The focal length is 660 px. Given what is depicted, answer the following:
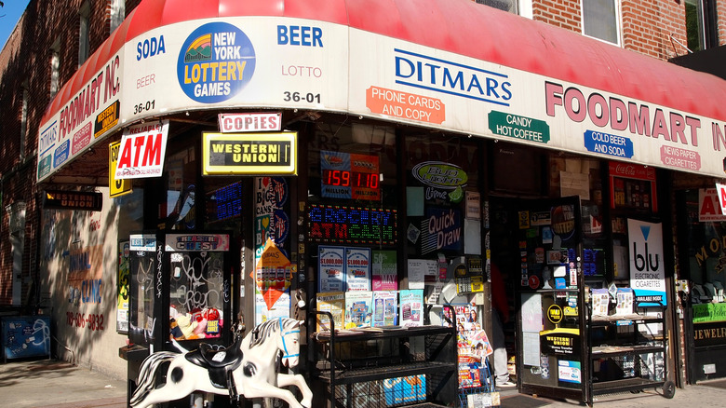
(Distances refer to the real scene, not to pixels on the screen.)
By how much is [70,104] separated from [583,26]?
771cm

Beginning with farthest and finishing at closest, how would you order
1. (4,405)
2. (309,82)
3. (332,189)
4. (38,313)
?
1. (38,313)
2. (4,405)
3. (332,189)
4. (309,82)

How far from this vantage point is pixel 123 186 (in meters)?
6.81

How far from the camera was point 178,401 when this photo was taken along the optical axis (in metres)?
6.51

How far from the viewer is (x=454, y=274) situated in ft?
27.3

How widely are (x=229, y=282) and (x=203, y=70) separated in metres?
2.60

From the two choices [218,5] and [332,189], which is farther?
[332,189]

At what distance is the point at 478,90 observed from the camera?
6.80 meters

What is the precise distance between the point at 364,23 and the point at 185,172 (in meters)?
3.49

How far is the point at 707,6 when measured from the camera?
1264 cm

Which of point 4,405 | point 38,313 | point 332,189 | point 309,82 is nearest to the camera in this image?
point 309,82

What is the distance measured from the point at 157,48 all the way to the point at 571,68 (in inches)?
182

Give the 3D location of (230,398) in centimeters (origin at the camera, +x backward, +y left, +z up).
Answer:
(-613, 123, -180)

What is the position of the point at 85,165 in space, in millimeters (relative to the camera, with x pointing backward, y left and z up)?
(-8914, 3739, 520)

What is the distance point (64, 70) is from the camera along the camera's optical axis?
46.5 feet

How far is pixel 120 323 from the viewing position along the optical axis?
9.82 metres

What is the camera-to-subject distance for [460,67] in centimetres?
671

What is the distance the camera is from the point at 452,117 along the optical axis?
6.58m

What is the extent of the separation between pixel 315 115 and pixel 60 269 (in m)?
10.0

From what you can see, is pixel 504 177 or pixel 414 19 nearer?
pixel 414 19

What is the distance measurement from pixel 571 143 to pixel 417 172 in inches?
70.9

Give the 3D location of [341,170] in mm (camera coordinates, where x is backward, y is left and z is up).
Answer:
(-7395, 244, 379)

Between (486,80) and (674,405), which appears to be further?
(674,405)
